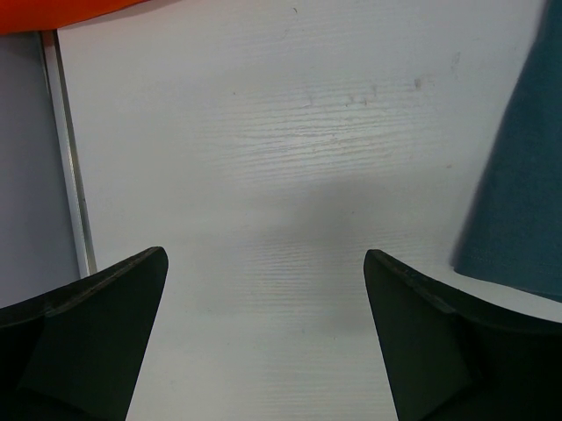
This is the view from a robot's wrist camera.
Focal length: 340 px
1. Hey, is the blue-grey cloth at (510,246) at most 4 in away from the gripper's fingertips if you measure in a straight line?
no
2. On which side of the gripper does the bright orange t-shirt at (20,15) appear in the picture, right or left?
left
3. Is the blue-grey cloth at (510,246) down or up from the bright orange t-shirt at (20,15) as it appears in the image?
down
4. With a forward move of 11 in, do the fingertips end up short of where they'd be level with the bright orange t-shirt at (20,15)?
no
